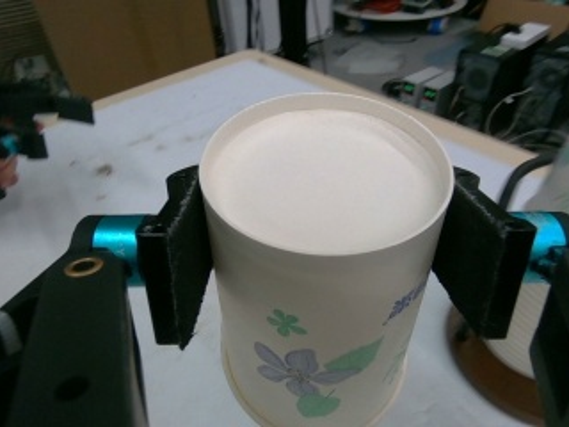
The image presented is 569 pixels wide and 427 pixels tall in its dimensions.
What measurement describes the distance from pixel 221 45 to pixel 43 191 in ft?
6.031

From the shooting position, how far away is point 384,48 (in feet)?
8.356

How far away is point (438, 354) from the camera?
266mm

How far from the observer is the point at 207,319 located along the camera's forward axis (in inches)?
11.90

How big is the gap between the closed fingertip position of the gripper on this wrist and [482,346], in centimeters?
20.7

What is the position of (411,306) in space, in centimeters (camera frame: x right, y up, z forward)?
(3.1, -2.3, 9.4)

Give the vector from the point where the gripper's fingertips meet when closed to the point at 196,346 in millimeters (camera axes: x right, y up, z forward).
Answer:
(-75, -92, 173)

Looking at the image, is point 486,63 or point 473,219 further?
point 486,63

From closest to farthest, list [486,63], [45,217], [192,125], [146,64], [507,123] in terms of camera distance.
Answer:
[45,217], [192,125], [486,63], [507,123], [146,64]

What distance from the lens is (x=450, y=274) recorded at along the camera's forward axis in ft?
0.309

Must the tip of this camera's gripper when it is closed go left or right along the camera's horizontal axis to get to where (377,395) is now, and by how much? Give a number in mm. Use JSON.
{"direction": "right", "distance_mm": 18}

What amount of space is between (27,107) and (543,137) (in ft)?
6.125

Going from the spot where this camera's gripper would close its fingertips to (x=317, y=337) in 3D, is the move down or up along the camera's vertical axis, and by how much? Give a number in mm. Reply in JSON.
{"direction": "down", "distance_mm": 22}

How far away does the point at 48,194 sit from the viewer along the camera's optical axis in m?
0.442

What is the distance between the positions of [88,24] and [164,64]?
1.175 ft

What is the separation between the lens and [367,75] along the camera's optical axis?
7.365 feet

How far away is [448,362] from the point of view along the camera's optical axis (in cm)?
26.2

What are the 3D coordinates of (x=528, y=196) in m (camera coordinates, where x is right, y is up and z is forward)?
(0.243, 0.017, 0.380)

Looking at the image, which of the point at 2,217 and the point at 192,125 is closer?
the point at 2,217

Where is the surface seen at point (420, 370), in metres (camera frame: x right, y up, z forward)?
(0.092, -0.106, 0.259)

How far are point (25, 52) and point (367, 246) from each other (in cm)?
244.0

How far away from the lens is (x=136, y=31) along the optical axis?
5.694 ft

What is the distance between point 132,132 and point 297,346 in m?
0.516

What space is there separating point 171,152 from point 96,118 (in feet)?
0.584

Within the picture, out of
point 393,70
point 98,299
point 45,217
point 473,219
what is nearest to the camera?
point 98,299

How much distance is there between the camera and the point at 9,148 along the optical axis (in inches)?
11.90
